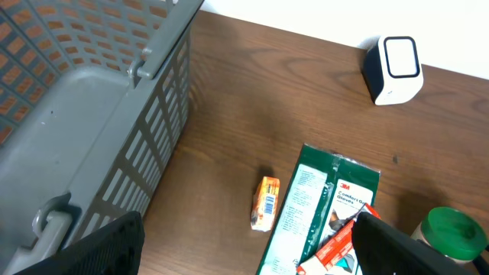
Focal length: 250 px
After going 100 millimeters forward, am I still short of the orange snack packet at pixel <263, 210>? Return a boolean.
True

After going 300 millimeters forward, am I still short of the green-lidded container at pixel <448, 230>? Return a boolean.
False

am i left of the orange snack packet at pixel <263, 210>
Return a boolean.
True

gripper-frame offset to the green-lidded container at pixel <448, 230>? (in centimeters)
27.1 centimeters right; 18.3 centimeters down; 17.0 centimeters forward.

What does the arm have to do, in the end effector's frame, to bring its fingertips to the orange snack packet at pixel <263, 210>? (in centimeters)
2.6 centimeters right; 17.8 centimeters down; 20.3 centimeters forward.

